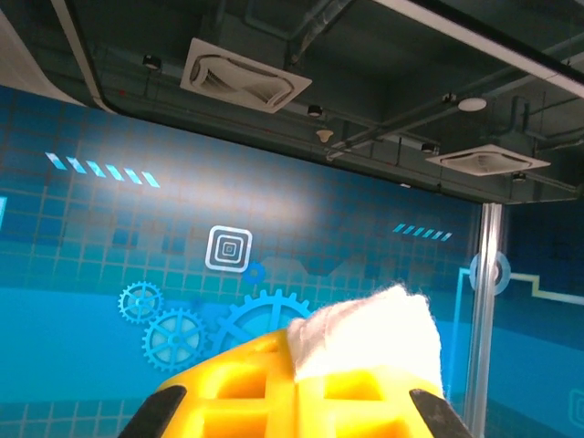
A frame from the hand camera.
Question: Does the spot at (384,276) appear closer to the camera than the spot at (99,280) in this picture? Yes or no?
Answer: no

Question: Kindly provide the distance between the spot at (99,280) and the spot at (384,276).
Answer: 63.3 centimeters

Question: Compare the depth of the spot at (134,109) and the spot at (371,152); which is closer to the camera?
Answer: the spot at (134,109)

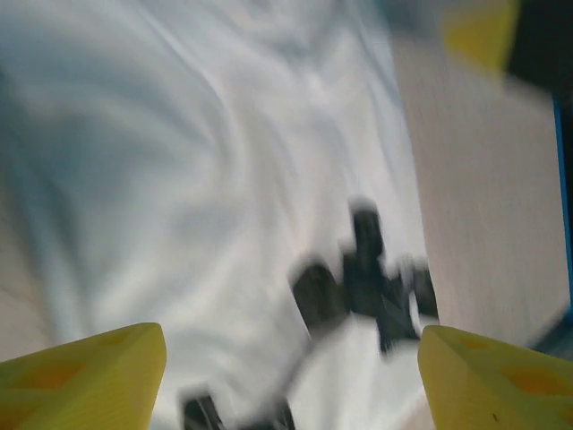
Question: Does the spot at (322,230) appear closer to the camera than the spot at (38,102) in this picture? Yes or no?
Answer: no

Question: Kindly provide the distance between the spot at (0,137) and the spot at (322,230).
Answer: 17.4 centimeters

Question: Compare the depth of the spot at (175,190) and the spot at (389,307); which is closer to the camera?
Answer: the spot at (175,190)

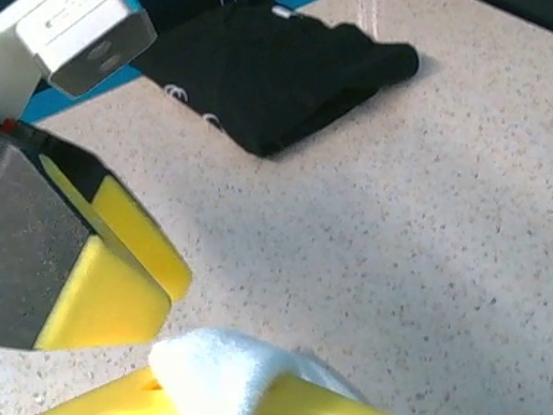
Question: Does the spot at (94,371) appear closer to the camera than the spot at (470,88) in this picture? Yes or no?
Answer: yes

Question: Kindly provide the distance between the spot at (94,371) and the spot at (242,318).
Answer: 10.8 centimeters

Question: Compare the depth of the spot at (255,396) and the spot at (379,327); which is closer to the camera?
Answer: the spot at (255,396)

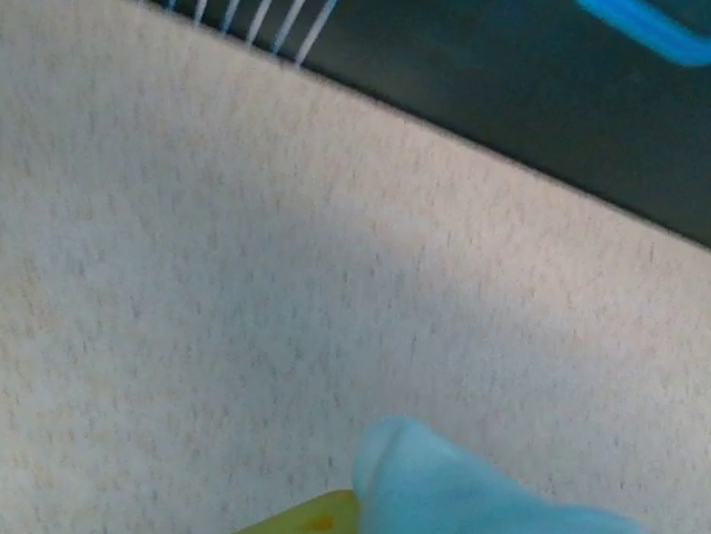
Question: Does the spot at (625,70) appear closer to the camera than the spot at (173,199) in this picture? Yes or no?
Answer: no

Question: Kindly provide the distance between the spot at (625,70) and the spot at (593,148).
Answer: 8.2 centimeters

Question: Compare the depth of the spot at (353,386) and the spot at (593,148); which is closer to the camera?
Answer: the spot at (353,386)

